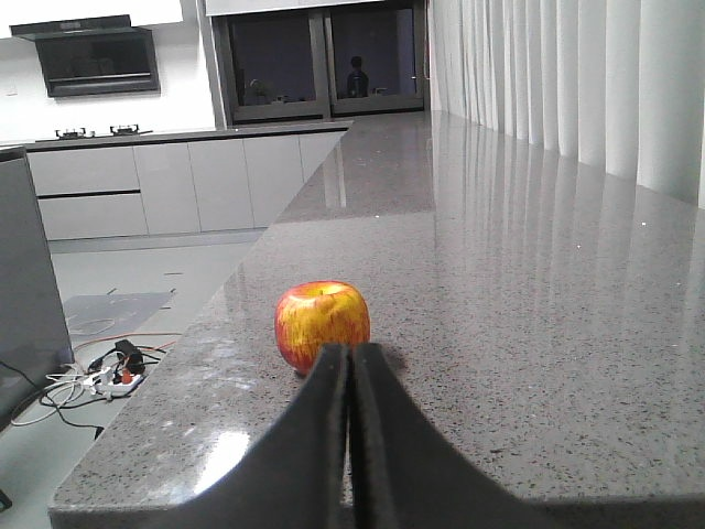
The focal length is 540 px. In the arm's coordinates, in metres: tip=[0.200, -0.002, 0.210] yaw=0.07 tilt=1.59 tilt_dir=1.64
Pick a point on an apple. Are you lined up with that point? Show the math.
Apple: pixel (321, 323)
Spot straight below the gripper: below the image
Offset right in the image: about -0.025 m
Offset up in the image: about 0.238 m
Image right, in the arm's axes = (cos(yaw), sin(yaw)) = (cos(0.07), sin(0.07)) = (0.998, 0.070)
Image up, in the arm's axes = (-sin(yaw), cos(yaw)) = (-0.070, 0.998)
Move = offset right * image right + offset up * image up = -0.025 * (0.998, 0.070) + 0.238 * (-0.070, 0.998) = (-0.042, 0.236) m
Goal = tip + move = (0.200, -0.002) + (-0.042, 0.236) = (0.158, 0.234) m
Distance to move = sqrt((-0.042)^2 + 0.236^2) = 0.240 m
Lined up (within 0.02 m)? 0.240 >= 0.02, so no
